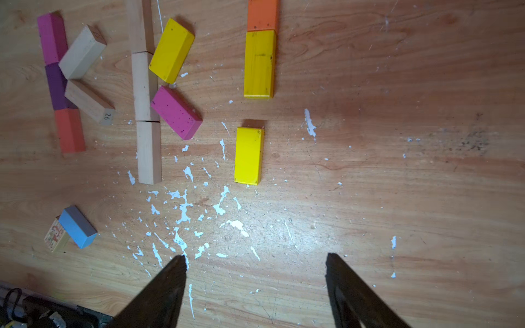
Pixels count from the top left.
To grasp the magenta block at 179,116, the jaws have to slide left.
For the fingertips to be even with the orange block at 261,24, the arm must advance sixteen centimetres.
The along-axis distance from the fingertips to the magenta block at 179,116 works out to fifteen centimetres.
The alignment correction needed for the small yellow block at 250,137 in the end effector's frame is one centimetre to the left and two centimetres up.
